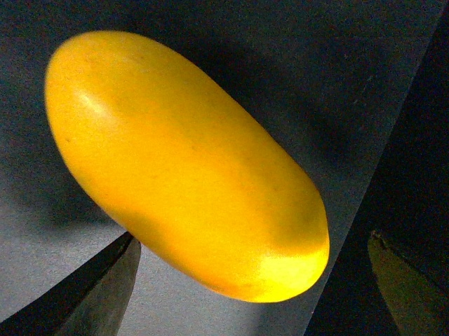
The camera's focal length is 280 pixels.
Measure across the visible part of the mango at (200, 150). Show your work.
True size ≈ 5.1 cm
Edges: (127, 229), (241, 107)
Size in the image = √((241 − 127)² + (229 − 107)²) = 167 px
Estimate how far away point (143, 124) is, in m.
0.069
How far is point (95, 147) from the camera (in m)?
0.071
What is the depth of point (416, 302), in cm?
7.6
